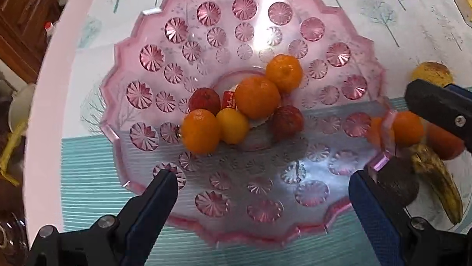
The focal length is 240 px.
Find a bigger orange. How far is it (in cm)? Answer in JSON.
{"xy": [256, 95], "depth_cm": 22.8}
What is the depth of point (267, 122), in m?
0.261
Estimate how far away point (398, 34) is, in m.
0.357
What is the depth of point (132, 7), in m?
0.307
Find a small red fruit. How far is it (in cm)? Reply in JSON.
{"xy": [204, 98], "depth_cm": 23.0}
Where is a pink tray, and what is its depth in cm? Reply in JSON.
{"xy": [217, 33], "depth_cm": 27.1}
